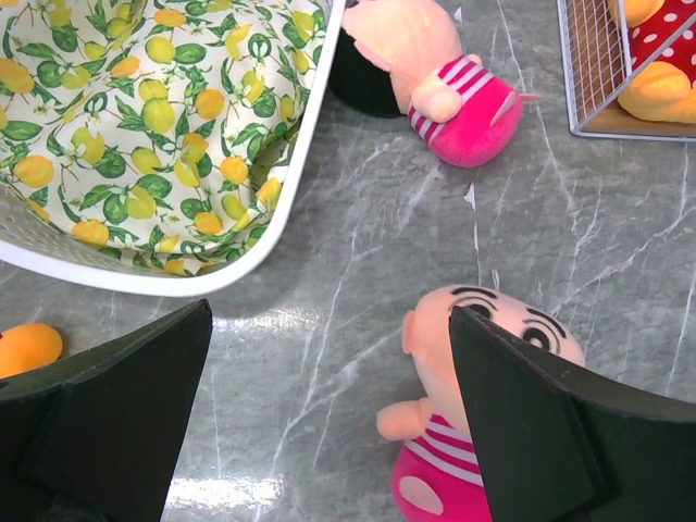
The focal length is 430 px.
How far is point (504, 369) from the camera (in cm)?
9.8
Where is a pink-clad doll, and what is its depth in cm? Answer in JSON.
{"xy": [462, 109], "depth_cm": 33.1}
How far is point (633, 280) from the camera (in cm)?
37.4
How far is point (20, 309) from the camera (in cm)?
35.2
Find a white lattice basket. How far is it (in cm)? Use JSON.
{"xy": [33, 247], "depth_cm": 28.6}
